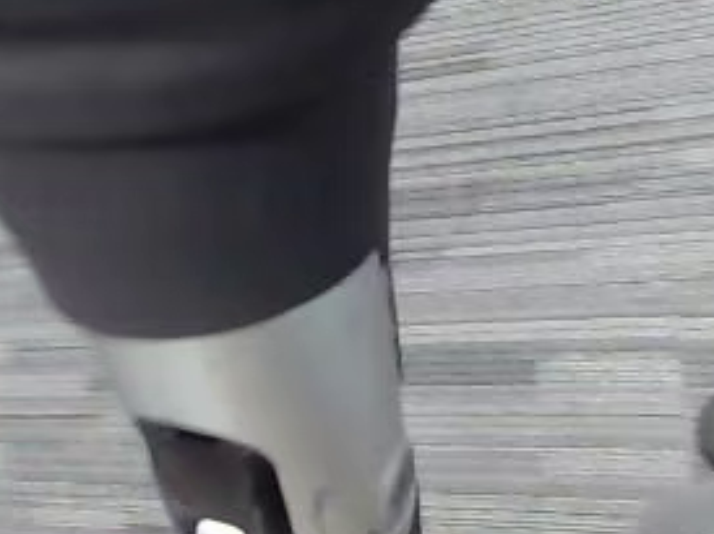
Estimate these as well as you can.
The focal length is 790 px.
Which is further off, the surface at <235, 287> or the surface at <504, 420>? the surface at <504, 420>
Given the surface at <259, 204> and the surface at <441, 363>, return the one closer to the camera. the surface at <259, 204>
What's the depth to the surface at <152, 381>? ~72 mm
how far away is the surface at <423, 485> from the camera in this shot ~608 mm
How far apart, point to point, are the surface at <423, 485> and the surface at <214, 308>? ~566 mm
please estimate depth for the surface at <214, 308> ~68 mm
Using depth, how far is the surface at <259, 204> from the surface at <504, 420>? ~544 mm
